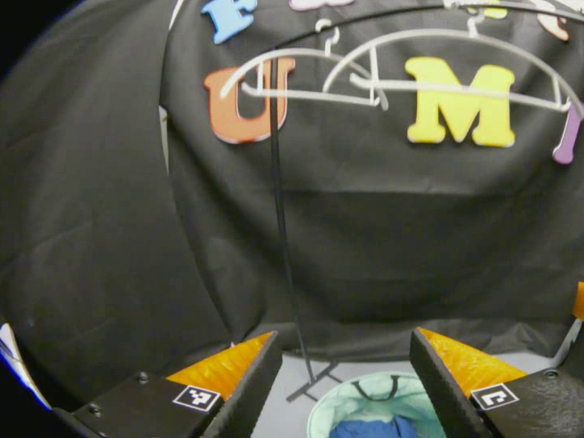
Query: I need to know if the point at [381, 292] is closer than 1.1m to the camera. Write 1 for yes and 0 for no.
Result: 1
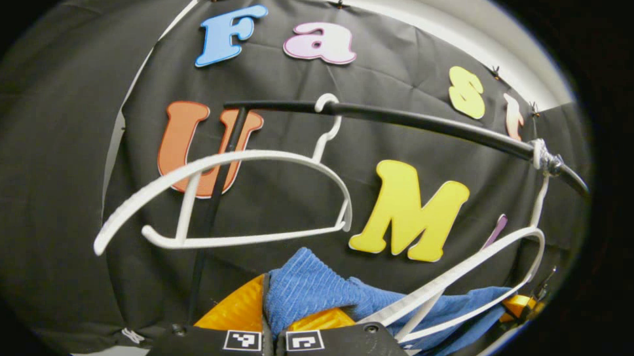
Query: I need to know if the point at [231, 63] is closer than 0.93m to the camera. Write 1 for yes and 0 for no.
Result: 1
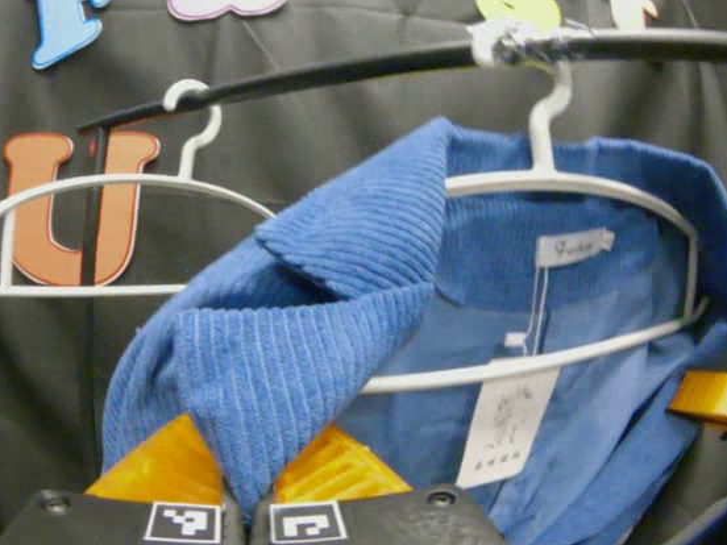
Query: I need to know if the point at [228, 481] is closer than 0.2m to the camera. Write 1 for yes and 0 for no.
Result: 1
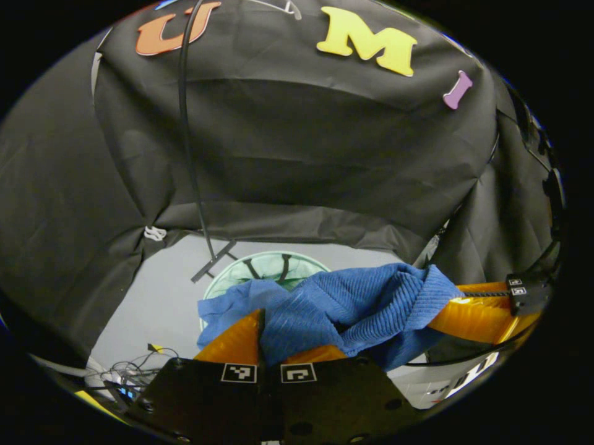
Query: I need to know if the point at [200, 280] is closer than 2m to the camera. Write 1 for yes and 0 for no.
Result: 1
